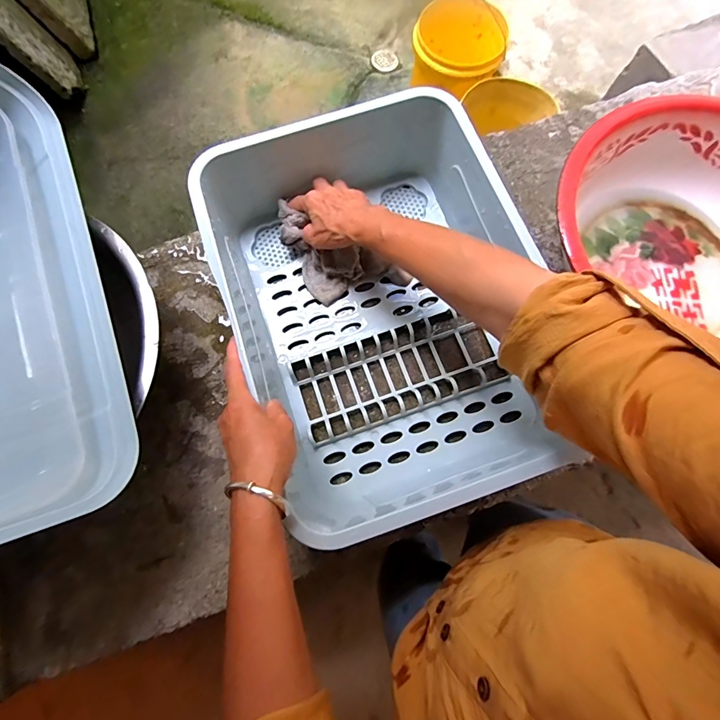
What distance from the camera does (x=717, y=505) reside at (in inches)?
7.70

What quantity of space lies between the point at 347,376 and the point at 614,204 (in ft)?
1.468

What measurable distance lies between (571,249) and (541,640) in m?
0.361

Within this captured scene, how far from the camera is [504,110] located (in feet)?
4.517

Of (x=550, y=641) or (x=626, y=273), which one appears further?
(x=626, y=273)

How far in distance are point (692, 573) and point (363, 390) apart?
0.352 metres

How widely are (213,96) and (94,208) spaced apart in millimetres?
675

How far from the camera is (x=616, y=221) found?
22.22 inches

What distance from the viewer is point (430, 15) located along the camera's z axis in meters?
1.437

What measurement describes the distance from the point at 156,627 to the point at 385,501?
0.930 ft

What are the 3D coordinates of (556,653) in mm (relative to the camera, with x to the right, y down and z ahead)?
(108, 162, 235)

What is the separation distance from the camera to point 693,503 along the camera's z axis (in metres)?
0.205

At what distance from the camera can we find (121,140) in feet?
5.180

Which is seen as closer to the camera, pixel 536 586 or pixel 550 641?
pixel 550 641

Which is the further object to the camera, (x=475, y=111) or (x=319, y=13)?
(x=319, y=13)

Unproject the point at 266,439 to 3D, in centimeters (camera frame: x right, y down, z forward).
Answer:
(-7.8, 6.5, 33.7)

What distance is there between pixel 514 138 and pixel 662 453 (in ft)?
1.856

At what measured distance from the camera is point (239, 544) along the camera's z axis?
30.0cm

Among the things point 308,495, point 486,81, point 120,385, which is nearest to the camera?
point 120,385

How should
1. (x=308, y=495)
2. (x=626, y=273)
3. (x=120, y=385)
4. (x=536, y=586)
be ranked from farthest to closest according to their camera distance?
(x=626, y=273) → (x=308, y=495) → (x=120, y=385) → (x=536, y=586)

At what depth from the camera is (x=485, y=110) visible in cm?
142.0

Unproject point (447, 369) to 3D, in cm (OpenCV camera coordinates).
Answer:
(10.9, 1.2, 51.5)

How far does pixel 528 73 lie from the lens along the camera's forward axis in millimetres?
1465
